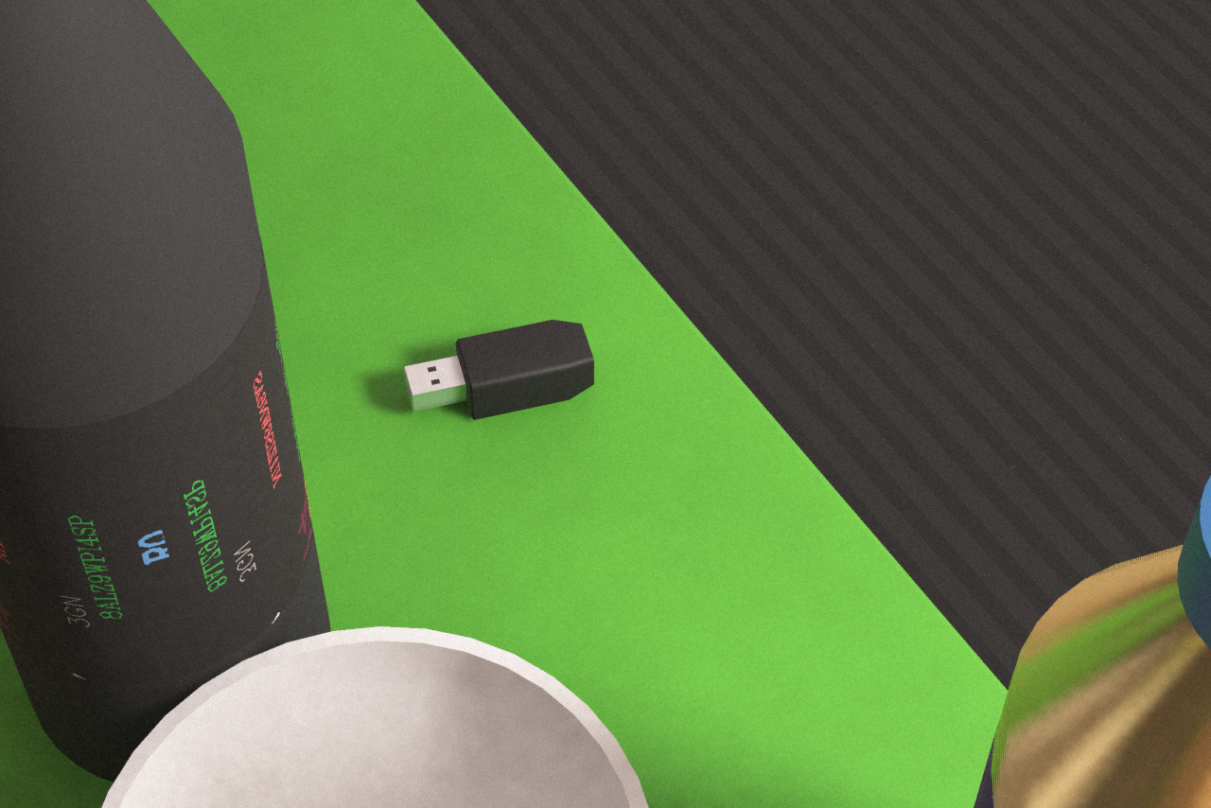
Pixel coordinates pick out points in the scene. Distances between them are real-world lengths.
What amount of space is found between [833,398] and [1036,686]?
1.136 meters

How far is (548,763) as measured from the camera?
40.3 cm

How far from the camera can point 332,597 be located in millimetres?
449

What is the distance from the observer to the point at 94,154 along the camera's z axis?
0.304m

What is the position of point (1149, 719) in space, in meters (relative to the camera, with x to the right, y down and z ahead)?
(0.069, 0.040, 0.280)

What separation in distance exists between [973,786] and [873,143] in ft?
3.879

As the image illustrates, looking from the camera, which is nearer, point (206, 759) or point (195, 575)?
point (195, 575)

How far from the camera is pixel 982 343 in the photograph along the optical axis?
1460 mm

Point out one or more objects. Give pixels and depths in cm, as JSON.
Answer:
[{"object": "plug", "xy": [506, 370], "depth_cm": 46.9}]

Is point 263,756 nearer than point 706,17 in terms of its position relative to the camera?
Yes

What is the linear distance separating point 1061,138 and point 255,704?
1.259 meters

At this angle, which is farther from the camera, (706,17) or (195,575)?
(706,17)

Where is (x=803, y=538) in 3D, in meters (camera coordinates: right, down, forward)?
(0.041, 0.028, 0.458)

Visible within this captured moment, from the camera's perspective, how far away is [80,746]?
41.7cm

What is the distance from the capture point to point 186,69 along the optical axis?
32.1 cm

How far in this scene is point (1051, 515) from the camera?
4.519 ft

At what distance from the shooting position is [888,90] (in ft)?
5.261

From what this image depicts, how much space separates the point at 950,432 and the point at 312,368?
0.974 m
